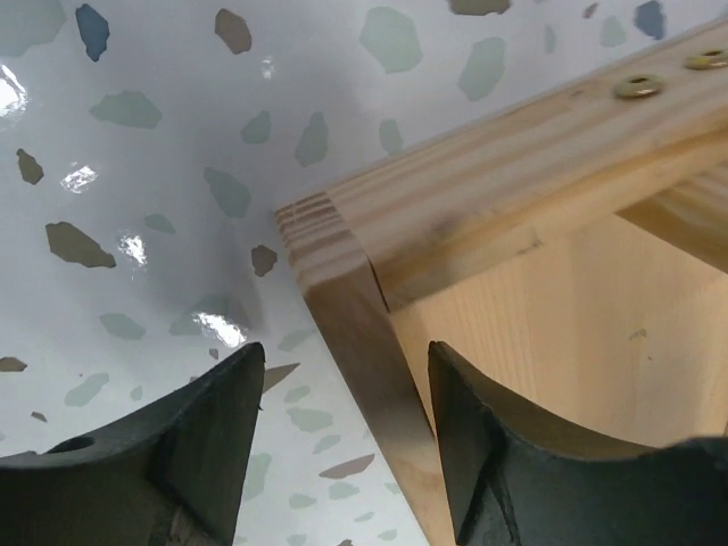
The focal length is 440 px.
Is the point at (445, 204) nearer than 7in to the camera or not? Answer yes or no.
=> Yes.
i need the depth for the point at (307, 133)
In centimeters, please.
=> 13.0cm.
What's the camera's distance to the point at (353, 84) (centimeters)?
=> 12.7cm.
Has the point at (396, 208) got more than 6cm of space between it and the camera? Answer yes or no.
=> Yes.
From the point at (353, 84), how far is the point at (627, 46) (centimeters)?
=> 9.6cm.
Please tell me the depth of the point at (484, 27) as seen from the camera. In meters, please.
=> 0.130m.
